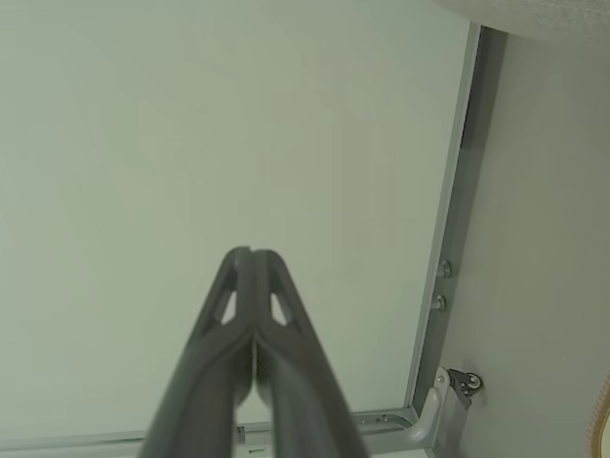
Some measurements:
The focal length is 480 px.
distance camera to the spot at [510, 306] (inches):
34.8
the spot at [286, 210] camera range (inches):
35.3
lens-to-spot at [560, 183] distance (inches):
29.2
the spot at [75, 104] depth (from camera) (inches):
29.1
farther target (the spot at [201, 22], the spot at [168, 326]):
spot at [168, 326]
line length the spot at [286, 210] to the spot at [560, 183] (inches):
17.0
the spot at [75, 104] / the spot at [201, 22] distance (inches):
9.6
estimated depth of the spot at [523, 371] (inches):
33.9
